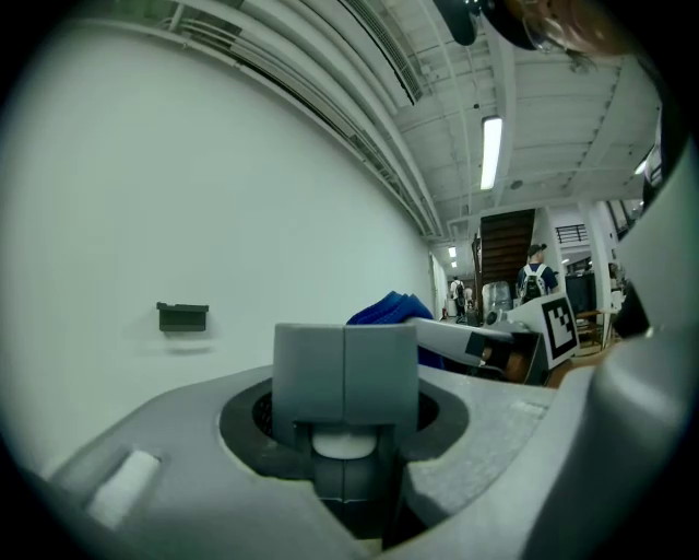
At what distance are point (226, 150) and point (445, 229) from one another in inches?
159.78

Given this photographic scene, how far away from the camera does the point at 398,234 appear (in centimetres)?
223.6

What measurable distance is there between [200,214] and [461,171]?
9.554ft

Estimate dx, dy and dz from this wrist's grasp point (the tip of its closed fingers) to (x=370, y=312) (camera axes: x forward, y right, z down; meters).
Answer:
(0.046, 0.017, -0.019)

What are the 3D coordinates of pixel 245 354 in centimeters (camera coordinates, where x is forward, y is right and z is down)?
(60.4, -42.5, 33.4)

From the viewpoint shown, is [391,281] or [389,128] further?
[391,281]

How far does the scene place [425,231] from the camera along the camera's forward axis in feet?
10.83

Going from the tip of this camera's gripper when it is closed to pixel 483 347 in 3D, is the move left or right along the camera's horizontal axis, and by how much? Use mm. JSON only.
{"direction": "right", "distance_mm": 103}

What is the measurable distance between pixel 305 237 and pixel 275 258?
240 millimetres

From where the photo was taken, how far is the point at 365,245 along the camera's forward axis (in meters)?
1.48

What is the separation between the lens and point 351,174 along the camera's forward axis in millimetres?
1439

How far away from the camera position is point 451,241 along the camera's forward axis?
12.366 feet

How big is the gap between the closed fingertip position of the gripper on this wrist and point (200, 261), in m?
0.70

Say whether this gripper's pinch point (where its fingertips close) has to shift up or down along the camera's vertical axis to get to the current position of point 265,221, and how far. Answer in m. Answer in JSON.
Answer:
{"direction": "up", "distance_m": 0.328}

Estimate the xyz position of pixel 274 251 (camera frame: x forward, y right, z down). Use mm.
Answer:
(779, -348, -129)

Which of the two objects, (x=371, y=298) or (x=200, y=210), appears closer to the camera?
(x=200, y=210)

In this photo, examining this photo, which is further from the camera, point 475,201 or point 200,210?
point 475,201

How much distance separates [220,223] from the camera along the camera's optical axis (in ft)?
1.89

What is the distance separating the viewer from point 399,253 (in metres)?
2.19

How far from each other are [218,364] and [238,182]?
2.645 ft

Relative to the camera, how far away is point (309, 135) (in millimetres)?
1034

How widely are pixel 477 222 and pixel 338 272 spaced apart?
344.9 cm

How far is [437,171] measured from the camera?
194.8cm

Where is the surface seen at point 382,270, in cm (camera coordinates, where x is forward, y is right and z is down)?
(171.4, 40.3, -6.5)

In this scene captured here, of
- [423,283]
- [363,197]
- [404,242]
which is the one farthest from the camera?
[423,283]

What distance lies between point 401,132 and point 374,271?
5.255 ft

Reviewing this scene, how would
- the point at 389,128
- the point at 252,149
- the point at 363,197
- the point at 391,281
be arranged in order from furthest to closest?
the point at 391,281 → the point at 363,197 → the point at 389,128 → the point at 252,149
